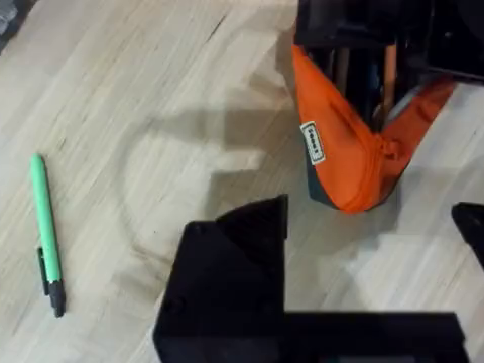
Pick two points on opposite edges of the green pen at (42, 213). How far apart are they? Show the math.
True span ≈ 14.6 cm
Edges: (33, 155), (58, 317)
Span in pixels = √((58 - 33)² + (317 - 155)²) = 164 px
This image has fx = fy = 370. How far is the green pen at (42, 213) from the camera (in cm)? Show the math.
Depth = focal length · true span / span in pixels = 370 · 14.6 / 164 = 32.9 cm
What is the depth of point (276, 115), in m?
0.356
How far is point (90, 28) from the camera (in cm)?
33.0
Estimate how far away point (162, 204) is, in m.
0.345
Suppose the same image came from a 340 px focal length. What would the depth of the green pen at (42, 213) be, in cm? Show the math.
Depth = focal length · true span / span in pixels = 340 · 14.6 / 164 = 30.3 cm
